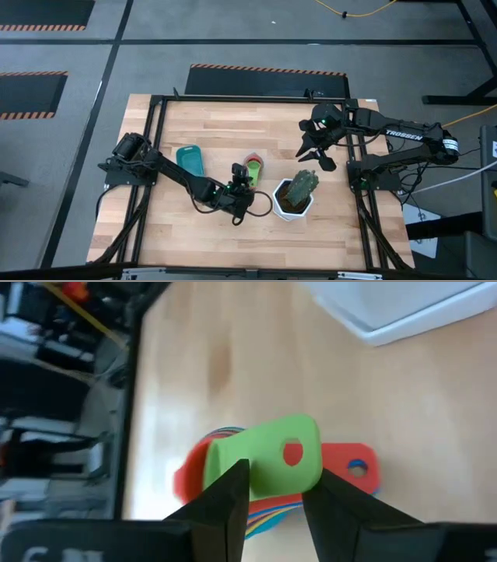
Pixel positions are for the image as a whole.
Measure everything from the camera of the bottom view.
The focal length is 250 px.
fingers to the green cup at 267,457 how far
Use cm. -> 0.7
